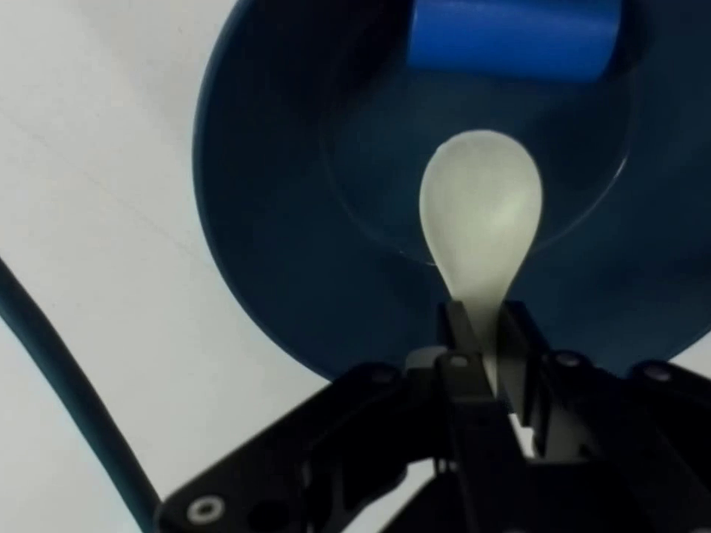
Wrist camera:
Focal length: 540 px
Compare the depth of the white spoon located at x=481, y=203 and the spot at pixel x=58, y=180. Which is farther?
The spot at pixel x=58, y=180 is the farther one.
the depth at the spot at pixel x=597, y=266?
It's about 21.1cm away.
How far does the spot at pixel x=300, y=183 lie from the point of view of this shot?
I'd estimate 19.9cm.
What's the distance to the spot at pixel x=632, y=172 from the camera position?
Roughly 20.4cm.
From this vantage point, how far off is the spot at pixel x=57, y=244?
It's 25.0cm away.
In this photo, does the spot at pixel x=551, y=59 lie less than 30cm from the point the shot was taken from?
yes
